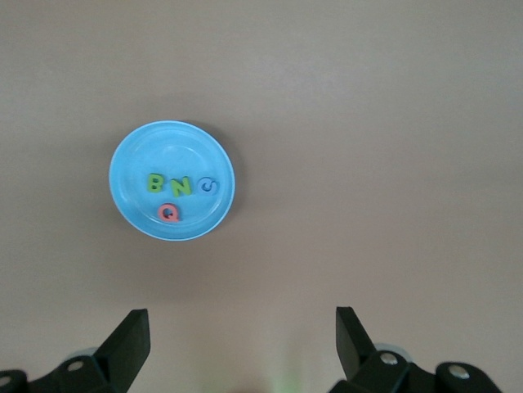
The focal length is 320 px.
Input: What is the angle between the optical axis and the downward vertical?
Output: 16 deg
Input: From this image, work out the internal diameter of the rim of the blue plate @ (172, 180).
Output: 0.188 m
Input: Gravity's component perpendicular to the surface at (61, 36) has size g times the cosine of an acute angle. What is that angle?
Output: 0 deg
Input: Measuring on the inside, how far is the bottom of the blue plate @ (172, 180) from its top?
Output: 0.021 m
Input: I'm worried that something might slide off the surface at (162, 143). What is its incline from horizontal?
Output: 5 deg
